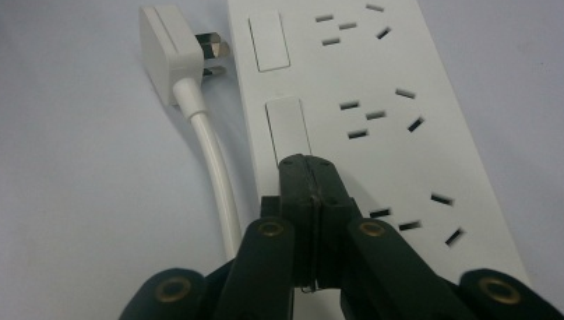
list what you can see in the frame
A power strip with switches and sockets, its plug and cable, and the robot's gripper on a pale surface.
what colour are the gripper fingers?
The gripper fingers are black.
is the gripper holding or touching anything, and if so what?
Not clearly holding anything; closed over the power strip
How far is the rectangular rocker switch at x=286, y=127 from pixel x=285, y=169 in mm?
My estimate is 32 millimeters.
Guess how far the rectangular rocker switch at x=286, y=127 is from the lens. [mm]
Around 119 millimeters.
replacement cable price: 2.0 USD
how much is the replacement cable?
2.0 USD
